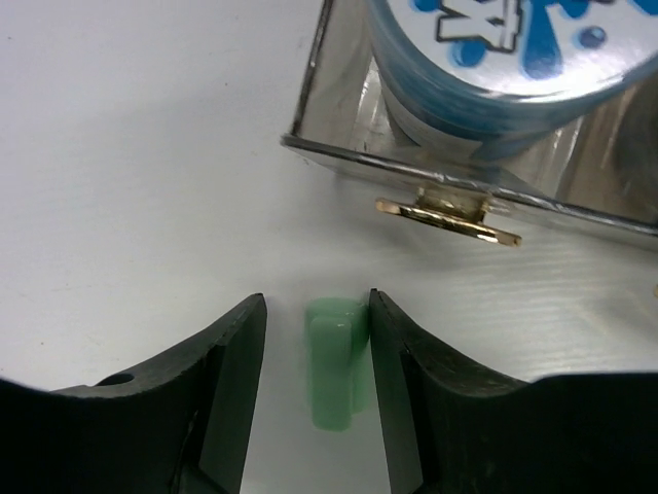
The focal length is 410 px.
Q: In which direction and by how much should the end effector translate sideways to align with the gold clip @ (453, 211)?
a. right: 0.038m
b. left: 0.038m
A: a
Q: Give me the range from the camera to the gold clip @ (453, 211).
a. 0.414m
b. 0.168m
c. 0.264m
d. 0.107m
A: d
